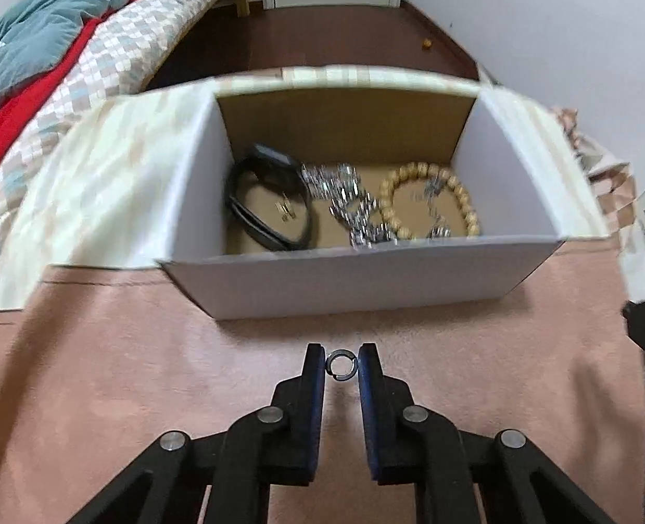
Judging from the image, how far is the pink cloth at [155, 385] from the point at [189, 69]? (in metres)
1.501 m

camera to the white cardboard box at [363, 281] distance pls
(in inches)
5.4 in

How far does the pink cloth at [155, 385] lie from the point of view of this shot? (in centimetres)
15.5 cm

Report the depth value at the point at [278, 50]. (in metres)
1.248 m

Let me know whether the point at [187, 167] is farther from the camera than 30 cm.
No

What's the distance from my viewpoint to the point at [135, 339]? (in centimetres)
16.7 cm

